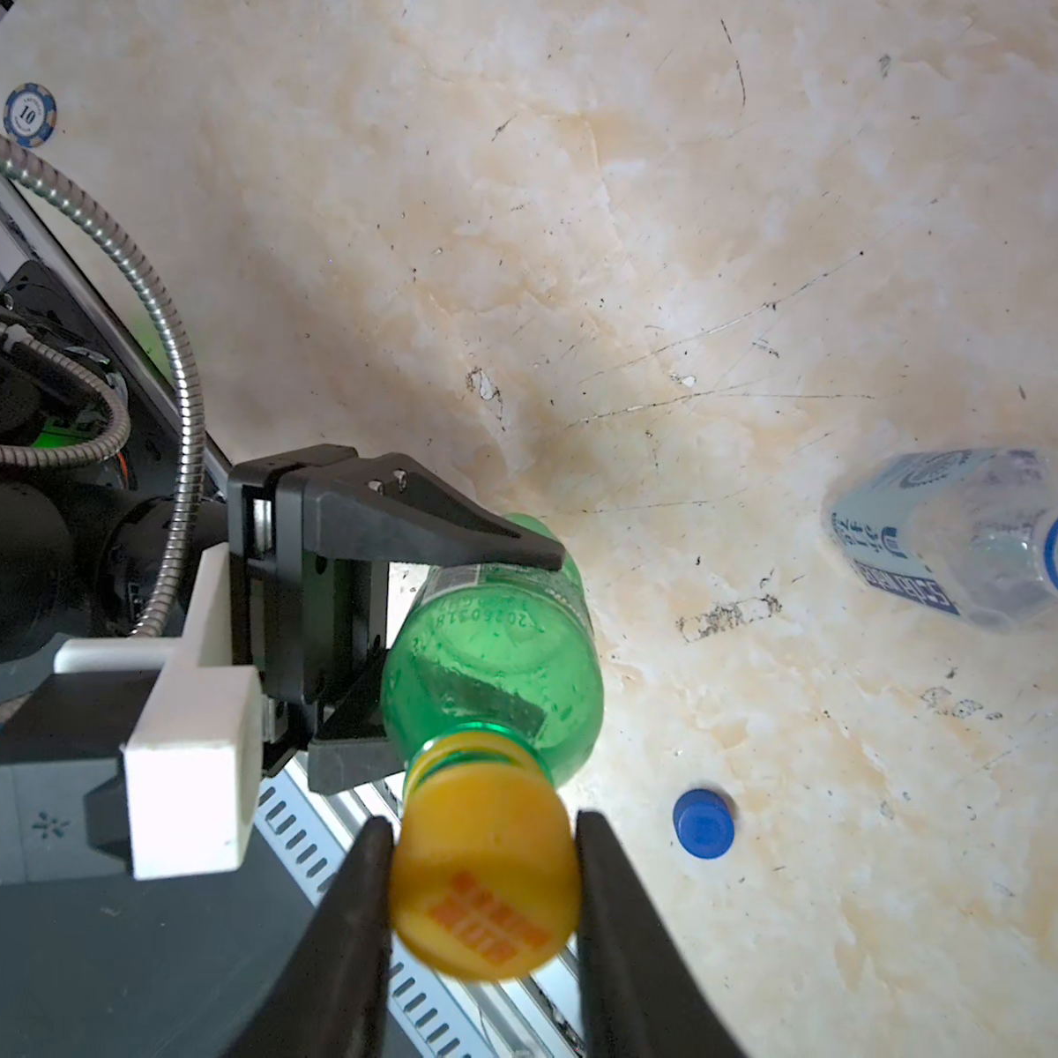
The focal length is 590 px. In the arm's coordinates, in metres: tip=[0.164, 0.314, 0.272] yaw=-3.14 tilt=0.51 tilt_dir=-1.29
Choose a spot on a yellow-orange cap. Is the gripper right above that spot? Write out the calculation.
Yellow-orange cap: pixel (486, 901)
Spot straight below the gripper: (490, 858)
Offset right in the image: about 0.001 m
Offset up in the image: about 0.002 m
Image right, in the arm's axes = (cos(yaw), sin(yaw)) = (cos(-3.14), sin(-3.14)) = (-1.000, -0.002)
Image up, in the arm's axes = (-sin(yaw), cos(yaw)) = (0.002, -1.000)
Move = offset right * image right + offset up * image up = 0.001 * (-1.000, -0.002) + 0.002 * (0.002, -1.000) = (-0.001, -0.002) m
Target = tip + move = (0.164, 0.314) + (-0.001, -0.002) = (0.163, 0.312) m
Length of the move = sqrt((-0.001)^2 + (-0.002)^2) = 0.002 m
Lined up (within 0.02 m)? 0.002 < 0.02, so yes
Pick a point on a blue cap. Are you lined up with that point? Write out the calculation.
Blue cap: pixel (704, 823)
Spot straight below the gripper: (490, 858)
Offset right in the image: about 0.083 m
Offset up in the image: about -0.100 m (as if seen from straight overhead; perspective puts the point's pixel above the landing spot)
Image right, in the arm's axes = (cos(yaw), sin(yaw)) = (cos(-3.14), sin(-3.14)) = (-1.000, -0.002)
Image up, in the arm's axes = (-sin(yaw), cos(yaw)) = (0.002, -1.000)
Move = offset right * image right + offset up * image up = 0.083 * (-1.000, -0.002) + (-0.100) * (0.002, -1.000) = (-0.083, 0.100) m
Target = tip + move = (0.164, 0.314) + (-0.083, 0.100) = (0.081, 0.414) m
Length of the move = sqrt((-0.083)^2 + 0.100^2) = 0.130 m
Lined up (within 0.02 m)? 0.130 >= 0.02, so no
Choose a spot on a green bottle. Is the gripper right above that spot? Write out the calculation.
Green bottle: pixel (495, 668)
Spot straight below the gripper: (490, 858)
Offset right in the image: about -0.007 m
Offset up in the image: about 0.018 m
Image right, in the arm's axes = (cos(yaw), sin(yaw)) = (cos(-3.14), sin(-3.14)) = (-1.000, -0.002)
Image up, in the arm's axes = (-sin(yaw), cos(yaw)) = (0.002, -1.000)
Move = offset right * image right + offset up * image up = -0.007 * (-1.000, -0.002) + 0.018 * (0.002, -1.000) = (0.007, -0.018) m
Target = tip + move = (0.164, 0.314) + (0.007, -0.018) = (0.171, 0.296) m
Length of the move = sqrt(0.007^2 + (-0.018)^2) = 0.019 m
Lined up (within 0.02 m)? 0.019 < 0.02, so yes
